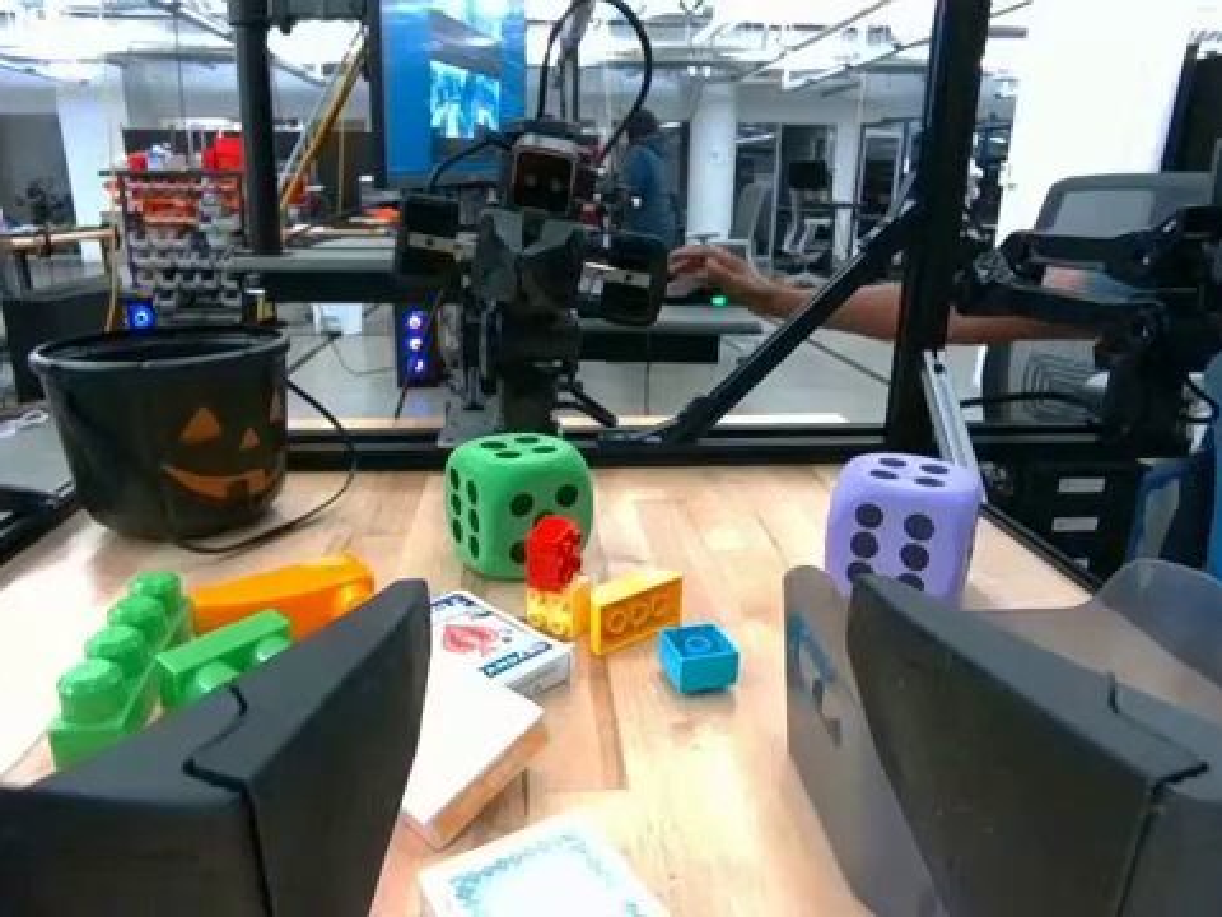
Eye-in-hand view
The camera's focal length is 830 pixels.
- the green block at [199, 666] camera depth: 400 mm
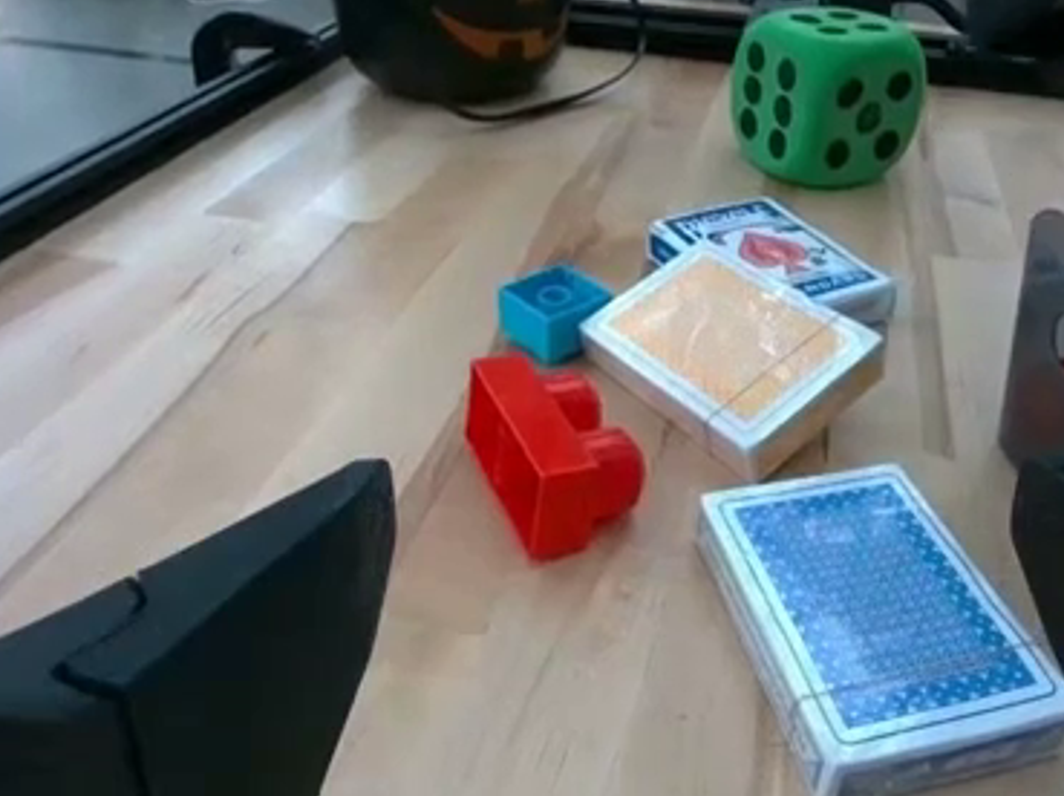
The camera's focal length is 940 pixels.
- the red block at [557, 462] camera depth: 273 mm
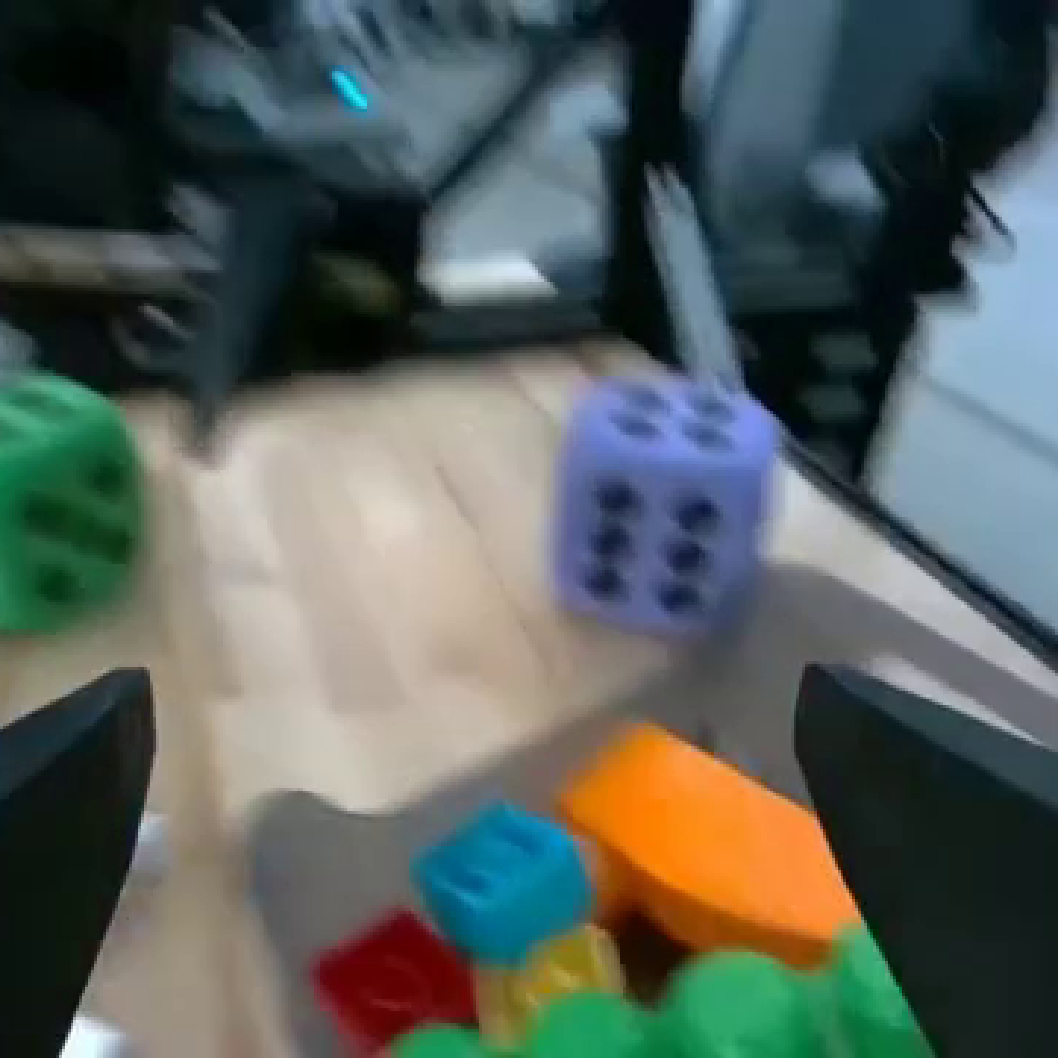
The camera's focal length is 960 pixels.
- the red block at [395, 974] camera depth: 245 mm
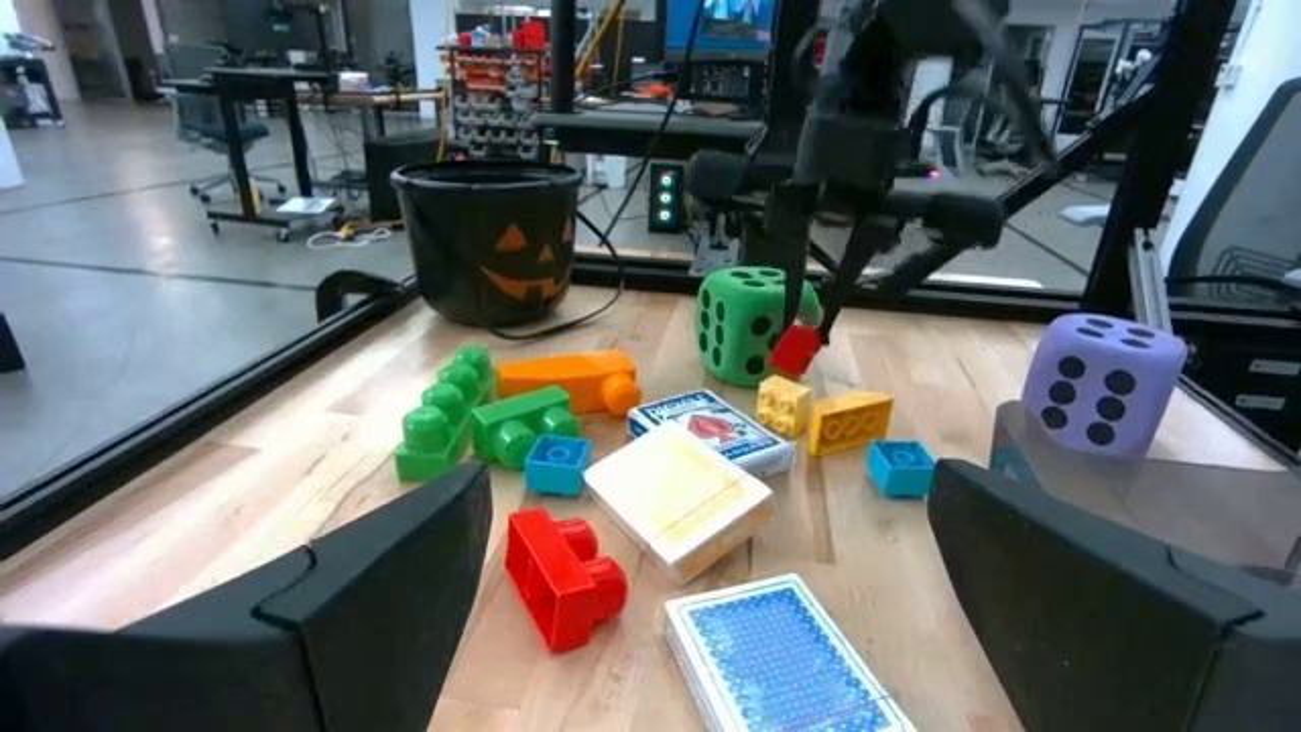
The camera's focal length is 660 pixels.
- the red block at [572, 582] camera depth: 285 mm
